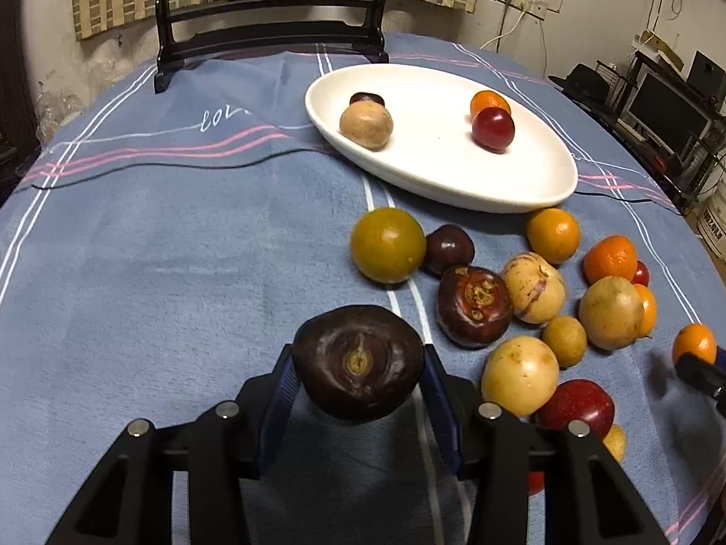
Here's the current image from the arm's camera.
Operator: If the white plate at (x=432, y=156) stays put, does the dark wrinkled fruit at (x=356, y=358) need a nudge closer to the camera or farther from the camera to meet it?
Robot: Farther
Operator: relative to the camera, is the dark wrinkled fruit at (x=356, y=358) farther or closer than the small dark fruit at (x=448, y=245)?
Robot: Closer
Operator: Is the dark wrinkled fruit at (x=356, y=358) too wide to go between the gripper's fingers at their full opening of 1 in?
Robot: Yep
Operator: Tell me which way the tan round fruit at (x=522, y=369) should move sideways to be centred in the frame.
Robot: Left
